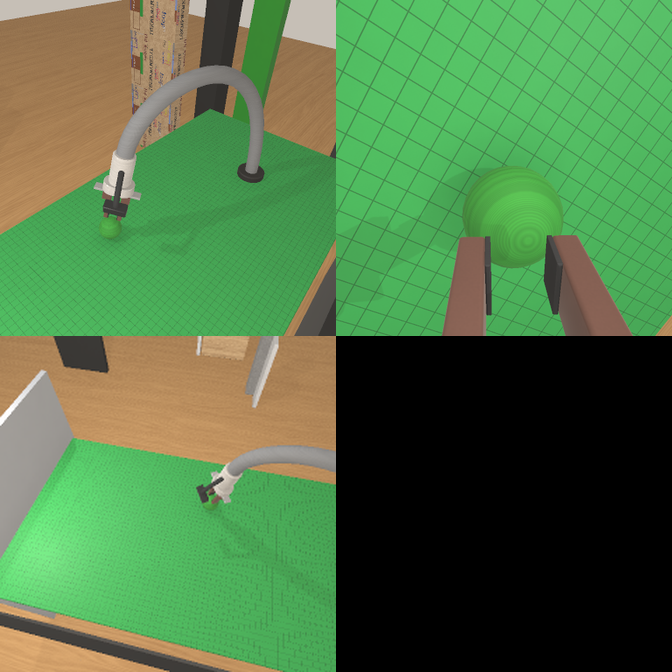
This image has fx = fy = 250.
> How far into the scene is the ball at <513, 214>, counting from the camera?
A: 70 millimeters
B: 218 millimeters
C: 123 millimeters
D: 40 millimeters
C: 123 millimeters
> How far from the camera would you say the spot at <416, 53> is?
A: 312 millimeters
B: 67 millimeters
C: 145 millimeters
C: 145 millimeters
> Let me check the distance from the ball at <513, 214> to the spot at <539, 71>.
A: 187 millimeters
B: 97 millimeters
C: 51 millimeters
B: 97 millimeters
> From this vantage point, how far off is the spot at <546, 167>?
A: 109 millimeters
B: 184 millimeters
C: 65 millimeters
B: 184 millimeters
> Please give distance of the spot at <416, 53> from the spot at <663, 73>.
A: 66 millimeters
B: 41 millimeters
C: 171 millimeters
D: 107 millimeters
C: 171 millimeters
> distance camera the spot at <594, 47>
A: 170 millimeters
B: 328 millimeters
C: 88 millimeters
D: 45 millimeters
A: 170 millimeters
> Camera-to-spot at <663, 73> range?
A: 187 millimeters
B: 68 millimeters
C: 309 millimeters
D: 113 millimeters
A: 187 millimeters
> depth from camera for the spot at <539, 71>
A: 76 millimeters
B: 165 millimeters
B: 165 millimeters
